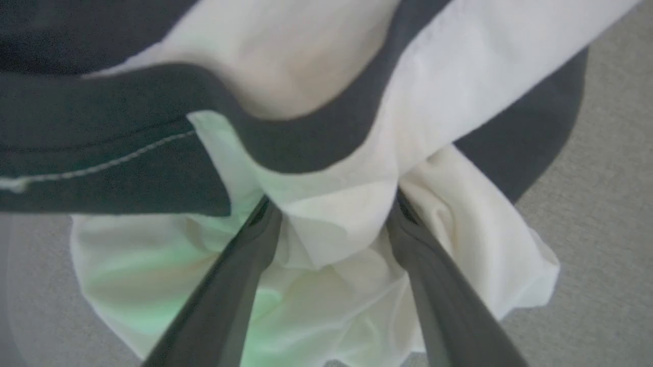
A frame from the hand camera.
<question>Could you work out the distance between point (586, 234) and point (595, 138)?
(1) 0.211 m
(2) 0.127 m
(3) 0.046 m
(4) 0.076 m</question>
<answer>3</answer>
<question>Estimate the camera's range to point (547, 195).
(1) 0.112 m
(2) 0.170 m</question>
<answer>1</answer>
<question>What distance is point (562, 336) from the camera at?
(1) 0.446 m
(2) 0.232 m
(3) 0.120 m</question>
<answer>3</answer>
<question>How far does point (586, 234) lie from the point of view of this shot?
(1) 0.113 m
(2) 0.055 m
(3) 0.234 m</question>
<answer>1</answer>
<question>What depth does the camera see point (551, 185) at?
(1) 0.058 m
(2) 0.112 m</question>
<answer>2</answer>
<question>I want to know how far point (595, 138) is from the camera.
(1) 1.057 m
(2) 0.110 m
(3) 0.234 m
(4) 0.497 m</question>
<answer>2</answer>
<question>Report the depth value at point (529, 323).
(1) 0.209 m
(2) 0.367 m
(3) 0.118 m</question>
<answer>3</answer>
